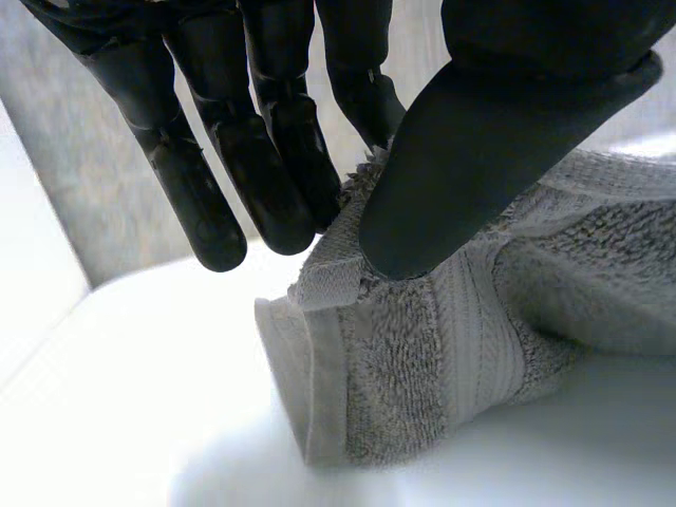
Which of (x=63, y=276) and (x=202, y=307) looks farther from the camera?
(x=63, y=276)

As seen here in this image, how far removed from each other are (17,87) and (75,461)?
0.48 metres

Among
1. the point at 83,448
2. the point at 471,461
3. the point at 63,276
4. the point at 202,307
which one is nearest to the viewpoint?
the point at 471,461

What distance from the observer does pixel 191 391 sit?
0.29 meters

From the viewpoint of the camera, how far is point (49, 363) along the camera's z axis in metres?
0.39

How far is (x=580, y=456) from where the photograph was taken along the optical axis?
0.18 meters

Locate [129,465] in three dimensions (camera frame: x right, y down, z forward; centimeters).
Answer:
(-12.0, 12.0, 23.6)

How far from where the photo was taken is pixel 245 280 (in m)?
0.47

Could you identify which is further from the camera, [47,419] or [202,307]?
[202,307]

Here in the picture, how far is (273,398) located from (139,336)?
0.654 ft

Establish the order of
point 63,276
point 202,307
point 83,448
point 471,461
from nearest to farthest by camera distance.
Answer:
1. point 471,461
2. point 83,448
3. point 202,307
4. point 63,276

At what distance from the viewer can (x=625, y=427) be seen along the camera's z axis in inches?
7.41

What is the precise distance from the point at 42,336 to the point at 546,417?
48.6cm

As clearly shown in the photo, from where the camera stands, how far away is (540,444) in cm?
19.0

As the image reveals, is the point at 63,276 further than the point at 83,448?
Yes

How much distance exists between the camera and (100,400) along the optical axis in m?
0.31

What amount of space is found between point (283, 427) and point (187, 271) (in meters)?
0.36

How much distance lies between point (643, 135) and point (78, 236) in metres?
0.91

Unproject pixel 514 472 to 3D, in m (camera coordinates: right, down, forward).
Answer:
(0.077, 0.094, 0.179)

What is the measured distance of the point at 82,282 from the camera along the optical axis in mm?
561

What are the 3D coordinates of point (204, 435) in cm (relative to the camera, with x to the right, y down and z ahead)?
(-8.0, 10.6, 24.4)

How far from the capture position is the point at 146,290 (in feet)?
1.70

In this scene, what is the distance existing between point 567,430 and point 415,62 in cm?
53.1
